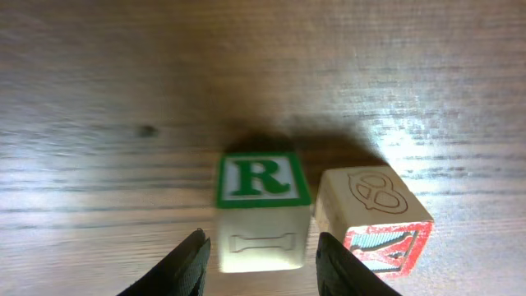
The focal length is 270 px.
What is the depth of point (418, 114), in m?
0.098
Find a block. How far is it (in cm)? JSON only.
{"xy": [264, 196], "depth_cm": 7.9}
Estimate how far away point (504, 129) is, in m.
0.105
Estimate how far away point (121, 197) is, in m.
0.108
